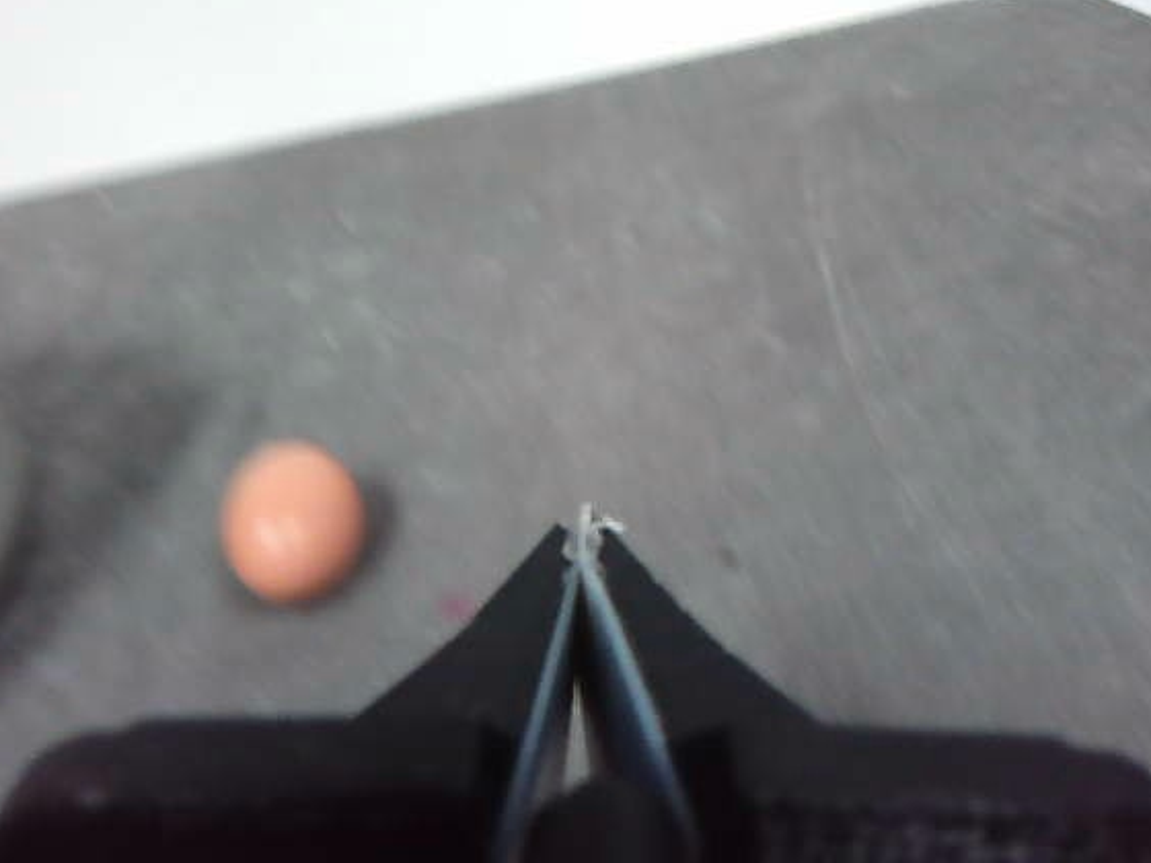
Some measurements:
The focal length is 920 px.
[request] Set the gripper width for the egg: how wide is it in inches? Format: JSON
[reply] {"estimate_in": 2.0}
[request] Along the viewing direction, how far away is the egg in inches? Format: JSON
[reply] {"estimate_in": 11.6}
